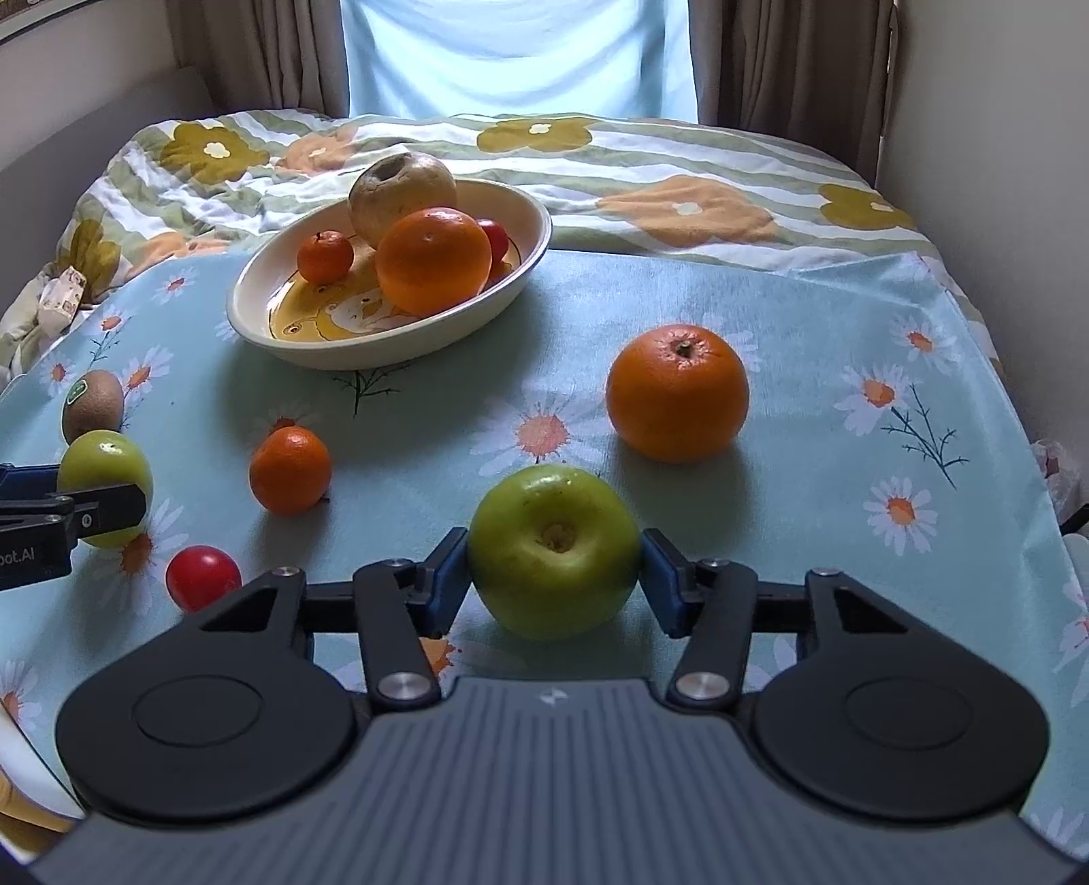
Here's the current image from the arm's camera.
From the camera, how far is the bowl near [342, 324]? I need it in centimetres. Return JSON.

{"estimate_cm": 27}

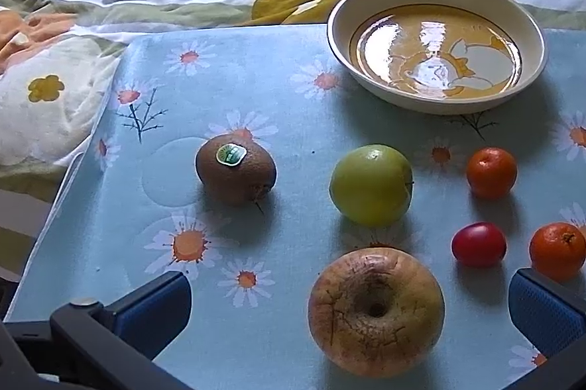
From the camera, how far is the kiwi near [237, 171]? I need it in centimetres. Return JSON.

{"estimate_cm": 33}

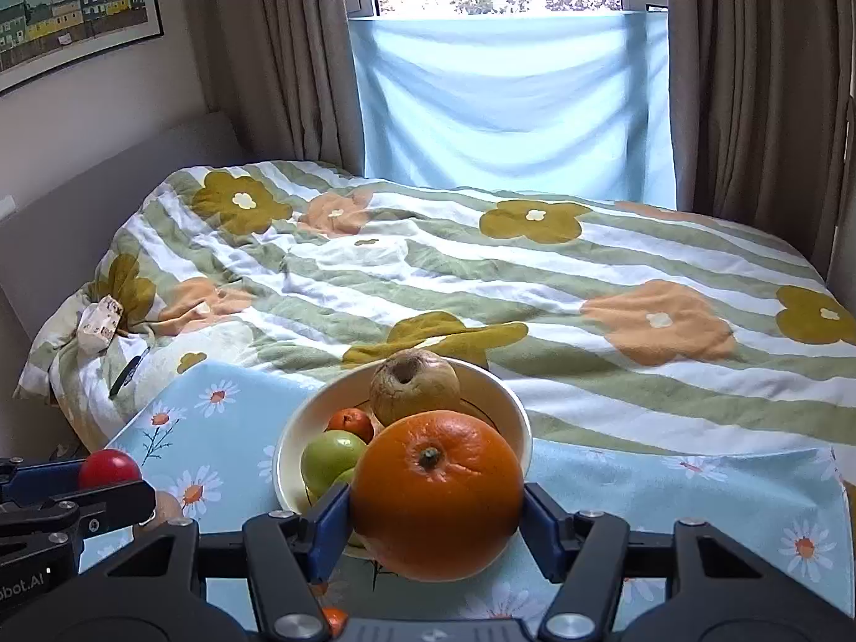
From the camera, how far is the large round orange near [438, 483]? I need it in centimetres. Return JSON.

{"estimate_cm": 12}

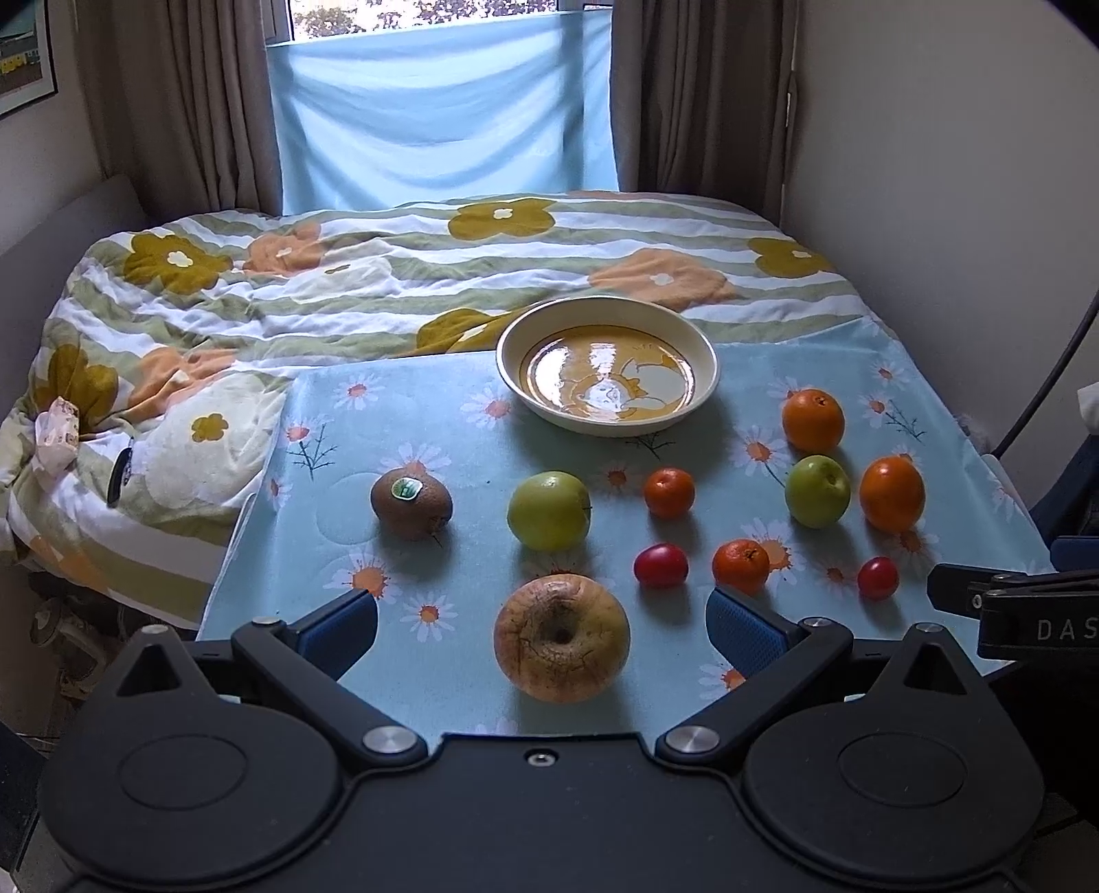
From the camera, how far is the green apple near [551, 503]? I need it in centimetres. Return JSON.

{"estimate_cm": 32}

